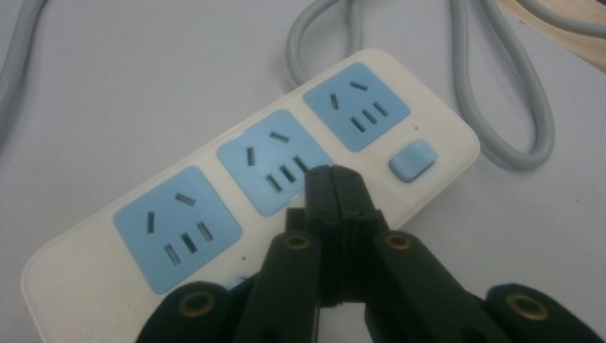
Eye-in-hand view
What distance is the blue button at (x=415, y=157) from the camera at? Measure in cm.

Roughly 12.0 cm.

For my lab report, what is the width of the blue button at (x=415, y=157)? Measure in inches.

Roughly 0.4 in.

